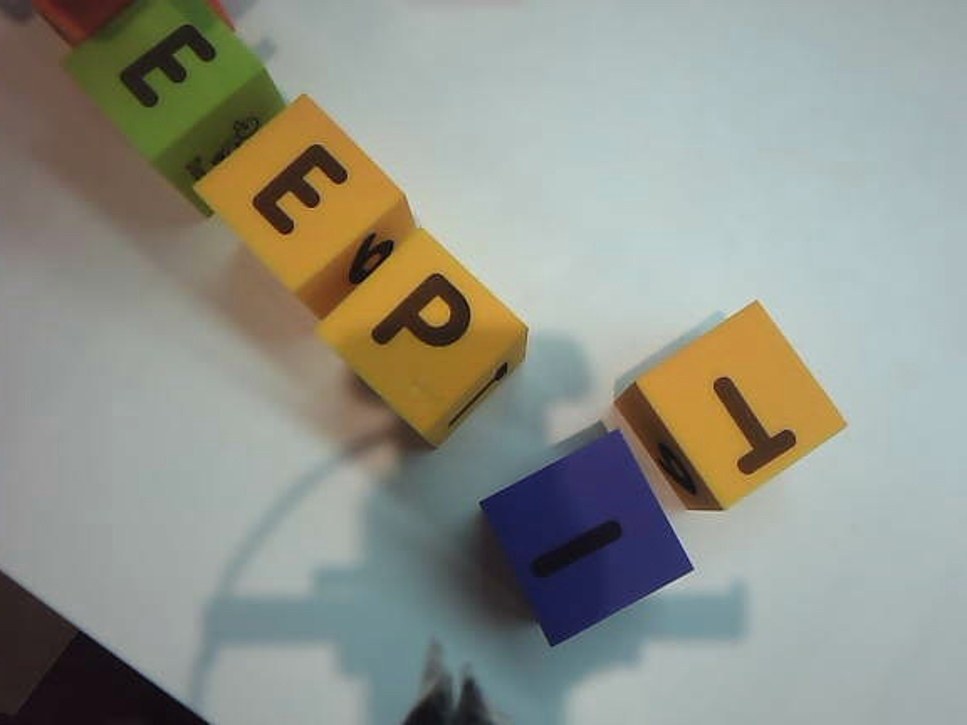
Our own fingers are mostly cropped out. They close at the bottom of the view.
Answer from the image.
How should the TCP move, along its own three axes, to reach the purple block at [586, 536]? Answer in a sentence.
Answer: In the end effector's own frame, reaching the purple block at [586, 536] takes a move of 1.0 in right, 3.2 in down and 4.8 in forward.
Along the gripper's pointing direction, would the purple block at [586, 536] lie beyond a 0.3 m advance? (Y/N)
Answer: N
